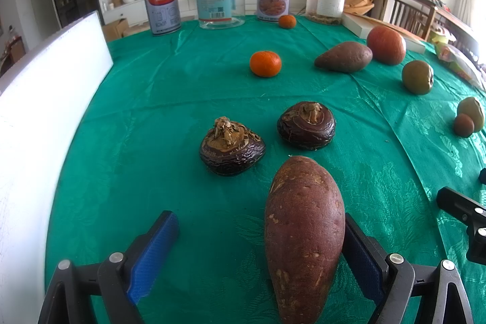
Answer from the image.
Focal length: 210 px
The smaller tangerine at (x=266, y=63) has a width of 3.2 centimeters.
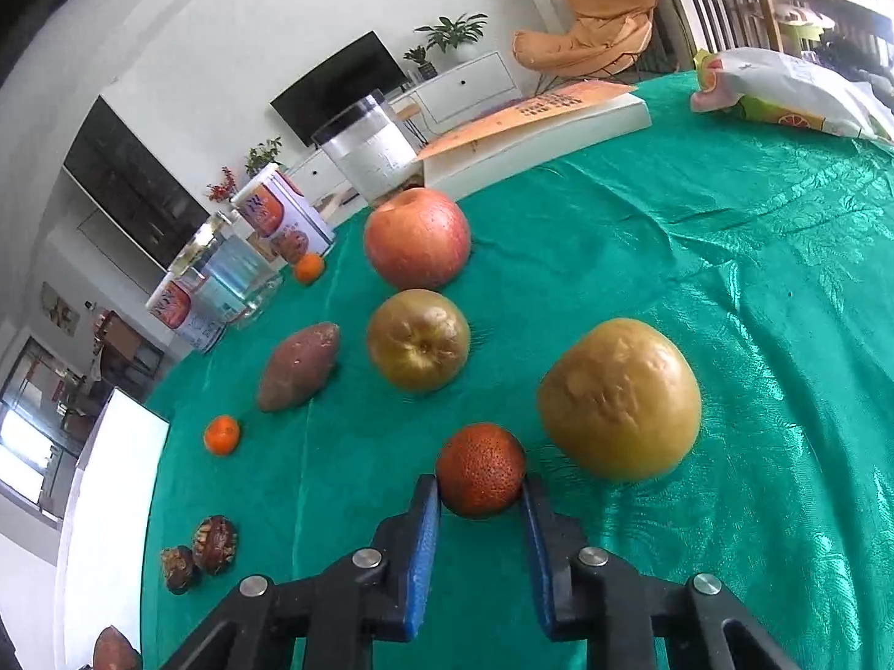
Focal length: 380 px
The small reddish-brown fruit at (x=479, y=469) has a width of 2.8 centimeters.
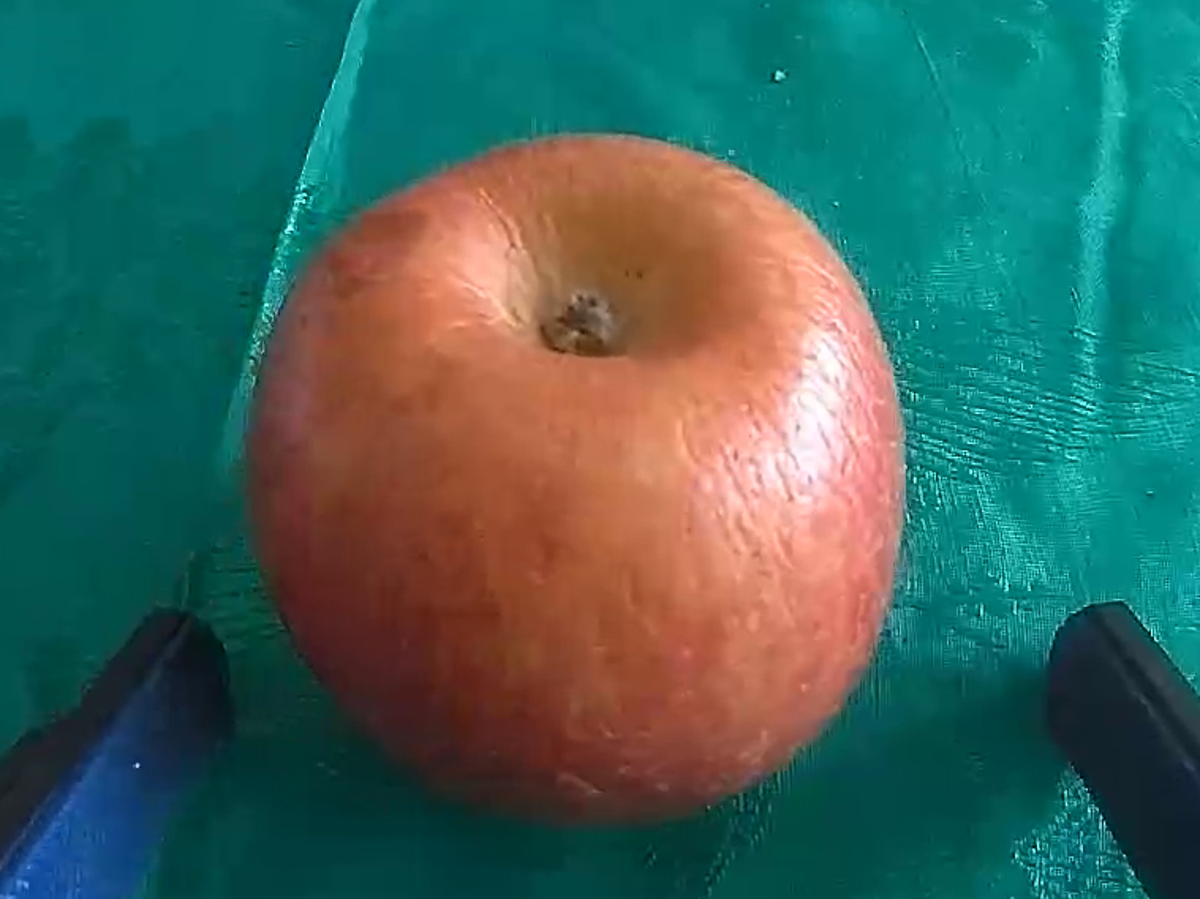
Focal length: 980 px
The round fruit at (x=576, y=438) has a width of 5.8 centimeters.
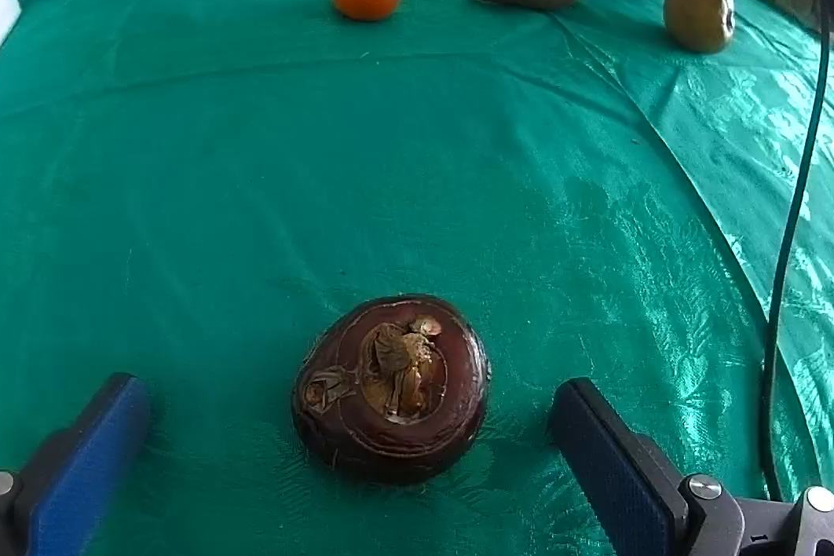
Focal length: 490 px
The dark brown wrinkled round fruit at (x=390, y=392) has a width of 3.9 centimeters.
